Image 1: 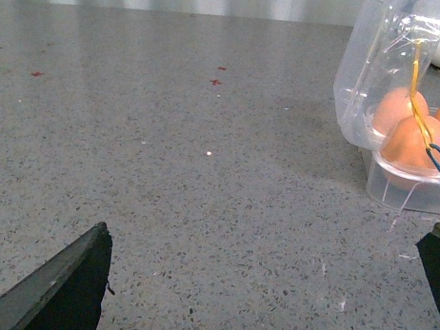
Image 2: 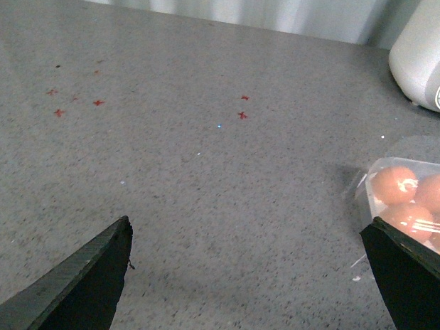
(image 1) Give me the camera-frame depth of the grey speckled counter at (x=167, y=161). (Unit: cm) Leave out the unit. 30.6
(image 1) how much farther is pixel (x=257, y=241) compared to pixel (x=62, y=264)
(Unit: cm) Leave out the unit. 15.4
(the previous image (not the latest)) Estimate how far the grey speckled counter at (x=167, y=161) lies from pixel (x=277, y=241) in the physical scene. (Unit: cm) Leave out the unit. 11.6
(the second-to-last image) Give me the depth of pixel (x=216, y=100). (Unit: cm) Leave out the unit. 40.5
